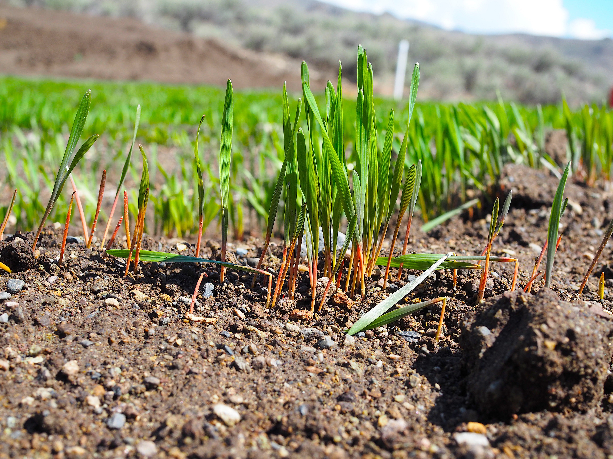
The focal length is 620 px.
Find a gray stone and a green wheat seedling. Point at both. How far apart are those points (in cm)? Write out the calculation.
Gray stone: pixel (471, 439), depth: about 24.6 cm
Green wheat seedling: pixel (225, 169), depth: about 31.0 cm
Difference in the image plane: about 15.4 cm
Depth difference = 31.0 - 24.6 = 6.4 cm
Distance = sqrt(difference in the image plane^2 + depth difference^2) = sqrt(15.4^2 + 6.4^2) = 16.7 cm
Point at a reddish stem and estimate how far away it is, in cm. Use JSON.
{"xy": [98, 206], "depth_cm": 33.8}
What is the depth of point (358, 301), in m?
0.333
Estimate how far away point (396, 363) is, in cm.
29.4
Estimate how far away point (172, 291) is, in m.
0.328
